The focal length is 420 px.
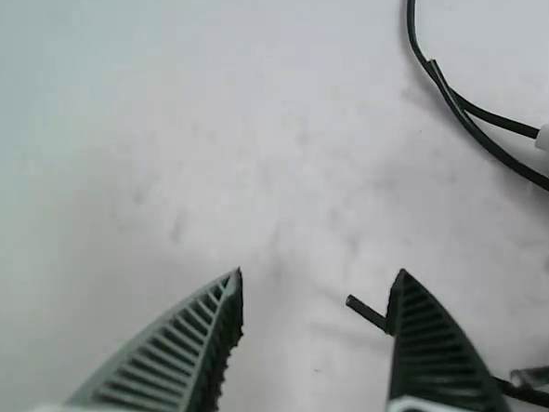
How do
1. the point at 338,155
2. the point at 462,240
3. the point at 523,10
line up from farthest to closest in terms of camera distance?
the point at 523,10 > the point at 338,155 > the point at 462,240

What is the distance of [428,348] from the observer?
3.86 inches

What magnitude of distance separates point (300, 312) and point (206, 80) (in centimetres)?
14.3

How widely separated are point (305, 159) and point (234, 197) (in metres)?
0.040

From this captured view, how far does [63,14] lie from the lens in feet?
0.944

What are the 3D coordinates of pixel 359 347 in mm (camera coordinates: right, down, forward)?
(33, 56, 167)

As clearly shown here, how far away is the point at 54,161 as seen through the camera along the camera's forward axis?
9.06 inches

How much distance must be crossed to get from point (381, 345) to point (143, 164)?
146 mm

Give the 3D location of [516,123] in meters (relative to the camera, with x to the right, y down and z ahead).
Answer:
(0.111, -0.038, 0.195)

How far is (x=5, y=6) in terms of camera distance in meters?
0.302

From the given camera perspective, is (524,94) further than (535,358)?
Yes

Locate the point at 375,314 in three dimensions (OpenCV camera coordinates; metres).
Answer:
(0.040, 0.043, 0.167)

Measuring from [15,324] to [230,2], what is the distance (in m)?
0.220

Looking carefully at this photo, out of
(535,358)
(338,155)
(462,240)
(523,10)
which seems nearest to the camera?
(535,358)

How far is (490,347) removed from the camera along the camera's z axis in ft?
0.528

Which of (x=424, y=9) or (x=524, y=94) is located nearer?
(x=524, y=94)

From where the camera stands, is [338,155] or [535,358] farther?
[338,155]

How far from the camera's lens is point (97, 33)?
273 millimetres

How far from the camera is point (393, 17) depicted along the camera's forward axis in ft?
0.798

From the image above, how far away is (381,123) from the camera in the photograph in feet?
0.695

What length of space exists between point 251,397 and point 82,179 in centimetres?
14.1

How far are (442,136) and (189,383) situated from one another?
17.0 centimetres

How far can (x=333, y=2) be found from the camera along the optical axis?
256 millimetres
